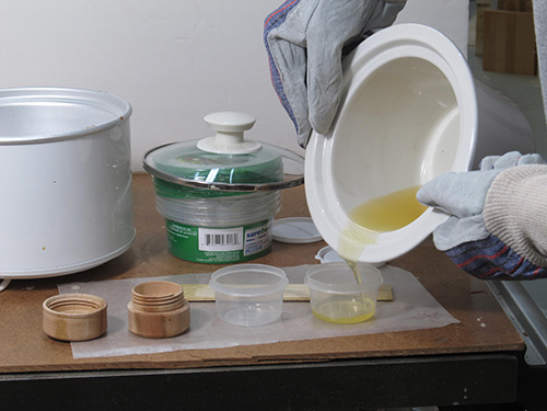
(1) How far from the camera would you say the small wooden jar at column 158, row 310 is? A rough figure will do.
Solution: Approximately 1056 mm
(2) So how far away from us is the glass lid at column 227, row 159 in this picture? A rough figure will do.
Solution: Approximately 1209 mm
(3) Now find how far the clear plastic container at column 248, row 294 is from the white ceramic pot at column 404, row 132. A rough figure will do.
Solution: Approximately 238 mm
